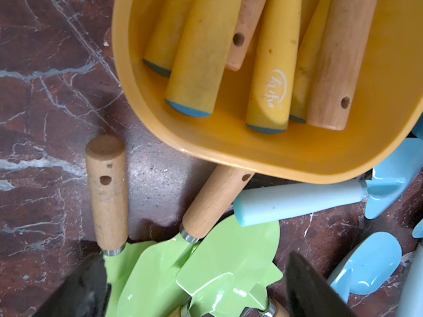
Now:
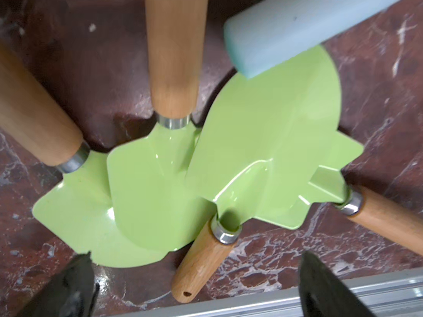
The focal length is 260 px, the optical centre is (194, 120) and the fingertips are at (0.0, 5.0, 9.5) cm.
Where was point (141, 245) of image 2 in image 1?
out of view
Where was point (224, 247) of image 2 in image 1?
out of view
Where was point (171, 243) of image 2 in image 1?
out of view
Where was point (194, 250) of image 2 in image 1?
out of view
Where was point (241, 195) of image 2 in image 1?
[207, 294]
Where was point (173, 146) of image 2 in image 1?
[180, 250]
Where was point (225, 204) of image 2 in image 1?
[196, 298]
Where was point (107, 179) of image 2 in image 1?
[131, 266]
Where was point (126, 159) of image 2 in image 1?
[149, 253]
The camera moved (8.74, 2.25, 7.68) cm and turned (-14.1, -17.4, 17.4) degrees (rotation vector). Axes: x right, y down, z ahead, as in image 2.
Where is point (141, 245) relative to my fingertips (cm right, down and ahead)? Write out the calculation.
In image 1: out of view, so can't triangulate
Depth by eye ≈ 17.8 cm
Right of the camera ≈ -3.6 cm
Down from the camera ≈ 8.1 cm
From the fingertips = (right, down, depth) - fingertips = (-3.6, 8.1, 17.8) - (0.0, 5.0, 9.5) = (-3.6, 3.1, 8.3) cm
Between the fingers? no
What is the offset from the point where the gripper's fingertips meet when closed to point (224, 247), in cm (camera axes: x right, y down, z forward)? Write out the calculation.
In image 1: out of view, so can't triangulate
Depth by eye ≈ 16.1 cm
Right of the camera ≈ 1.9 cm
Down from the camera ≈ 7.4 cm
From the fingertips = (right, down, depth) - fingertips = (1.9, 7.4, 16.1) - (0.0, 5.0, 9.5) = (1.9, 2.4, 6.6) cm
Between the fingers? no
